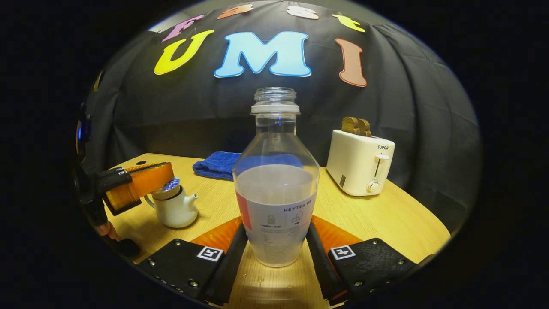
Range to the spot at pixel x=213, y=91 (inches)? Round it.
16
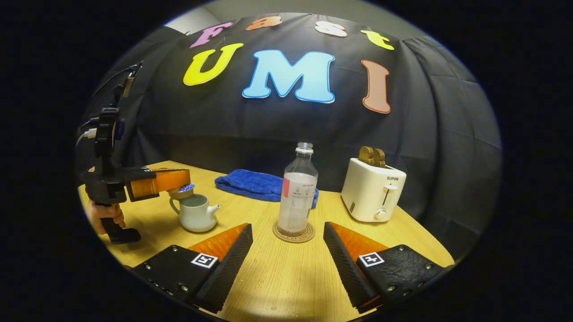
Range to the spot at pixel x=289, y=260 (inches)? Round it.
7
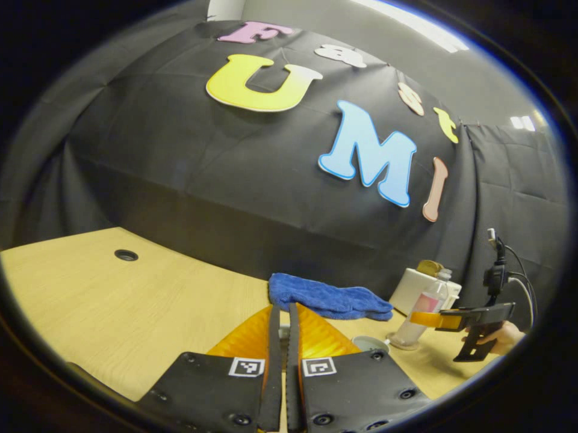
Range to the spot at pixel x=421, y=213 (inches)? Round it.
25
